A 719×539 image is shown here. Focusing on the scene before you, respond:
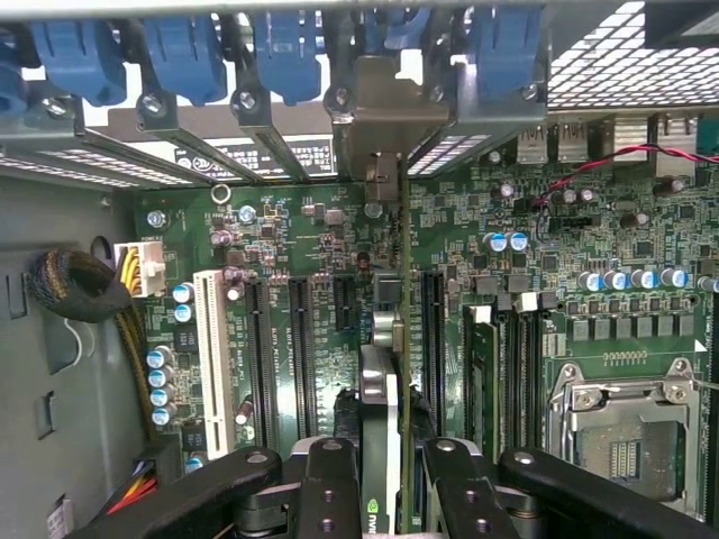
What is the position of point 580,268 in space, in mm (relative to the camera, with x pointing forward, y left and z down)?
(211, -106, -3)

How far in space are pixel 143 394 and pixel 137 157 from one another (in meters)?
0.125

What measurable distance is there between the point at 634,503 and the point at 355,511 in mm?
54

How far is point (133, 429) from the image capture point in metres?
0.202

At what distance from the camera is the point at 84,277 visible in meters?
0.157

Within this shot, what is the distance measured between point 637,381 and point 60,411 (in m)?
0.250

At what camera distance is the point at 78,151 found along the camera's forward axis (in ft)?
0.358

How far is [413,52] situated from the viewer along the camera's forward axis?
3.68 inches

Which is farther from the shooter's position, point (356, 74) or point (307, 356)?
point (307, 356)

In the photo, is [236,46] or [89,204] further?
[89,204]

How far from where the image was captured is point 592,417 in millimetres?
213

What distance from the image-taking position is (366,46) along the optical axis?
3.61 inches

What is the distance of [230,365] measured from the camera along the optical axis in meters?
0.209

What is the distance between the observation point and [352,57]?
3.71 inches

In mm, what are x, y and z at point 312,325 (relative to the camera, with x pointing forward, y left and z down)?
(210, 22, 24)

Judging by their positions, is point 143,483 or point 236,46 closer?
point 236,46

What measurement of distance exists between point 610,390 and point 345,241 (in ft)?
0.484
